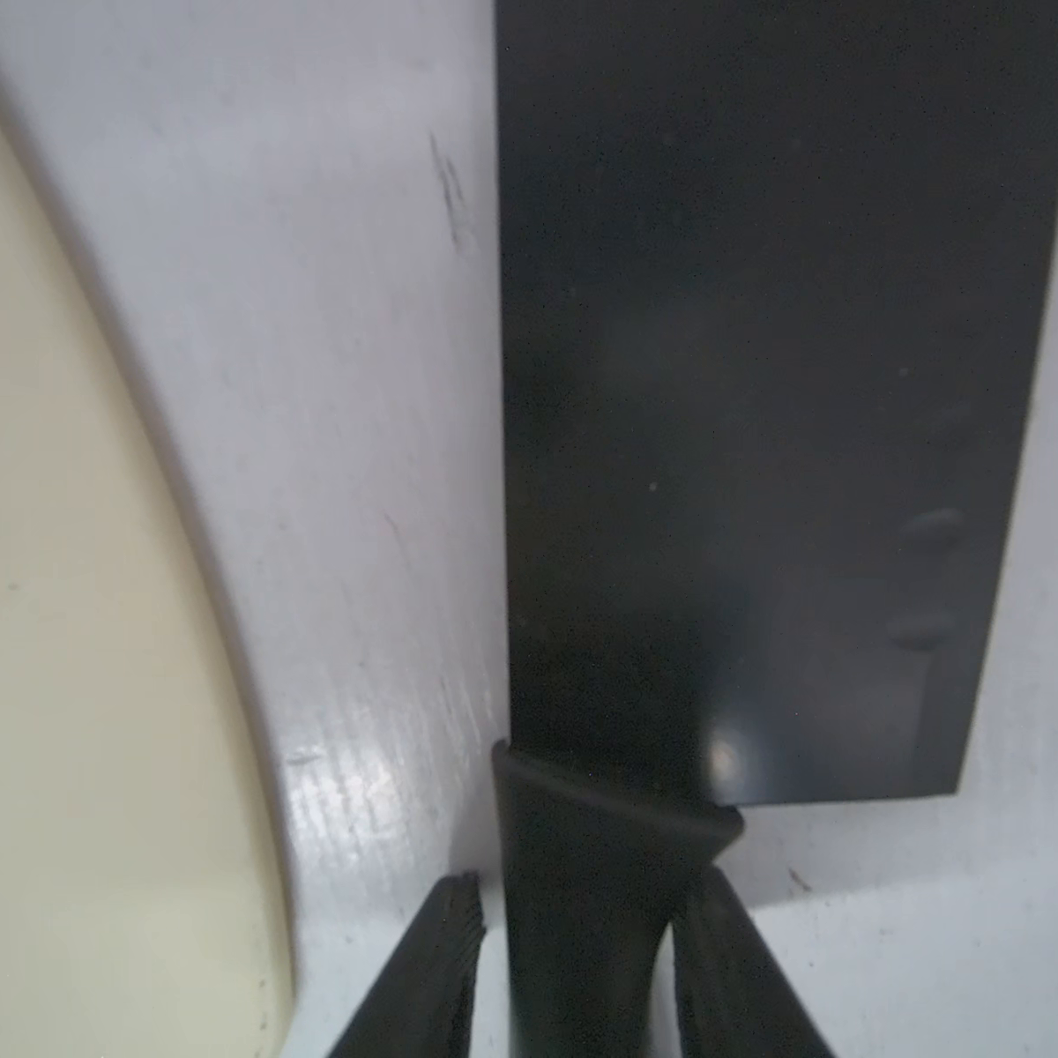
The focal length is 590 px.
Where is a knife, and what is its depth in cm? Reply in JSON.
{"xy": [771, 413], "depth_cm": 7.2}
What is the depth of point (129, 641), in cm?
8.3
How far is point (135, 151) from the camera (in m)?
0.068
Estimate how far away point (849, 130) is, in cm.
6.6
